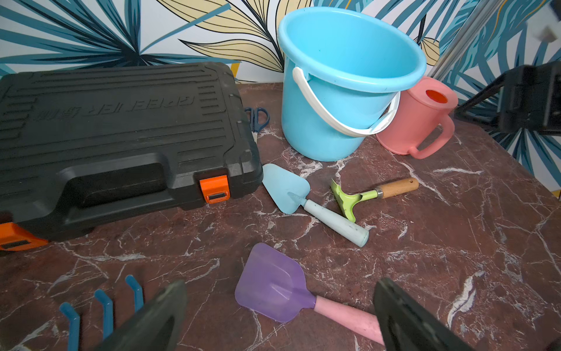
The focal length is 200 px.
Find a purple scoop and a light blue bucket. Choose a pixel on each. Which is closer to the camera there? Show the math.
Purple scoop: pixel (271, 290), depth ≈ 25.8 cm
Light blue bucket: pixel (353, 61), depth ≈ 38.5 cm
Comparison: 25.8 < 38.5
Closer to the camera: purple scoop
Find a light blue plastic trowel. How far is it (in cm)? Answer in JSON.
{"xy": [287, 187], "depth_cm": 34.9}
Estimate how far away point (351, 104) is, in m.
0.266
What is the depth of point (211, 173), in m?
0.265
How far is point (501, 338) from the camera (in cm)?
26.6
